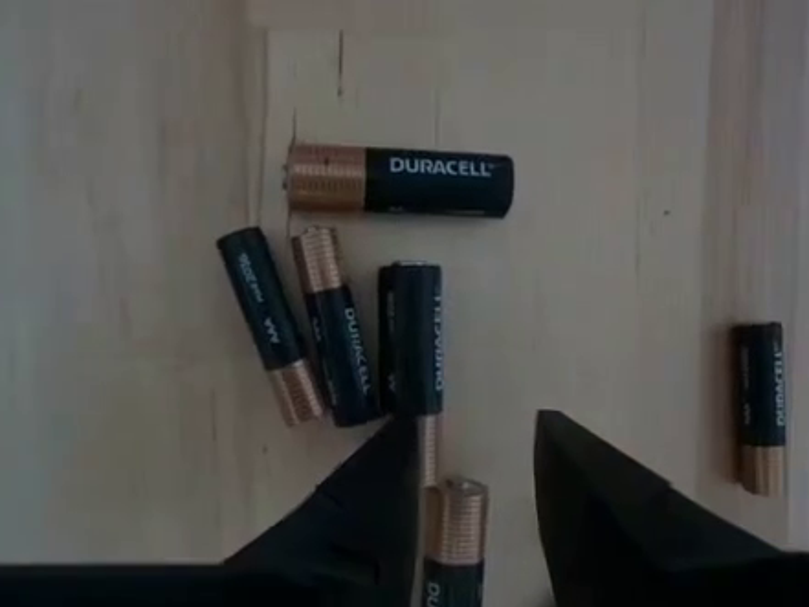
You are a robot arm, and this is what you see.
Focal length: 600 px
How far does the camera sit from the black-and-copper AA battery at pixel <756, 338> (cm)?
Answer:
About 14.5 centimeters
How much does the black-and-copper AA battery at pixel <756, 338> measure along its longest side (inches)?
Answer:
About 1.7 inches
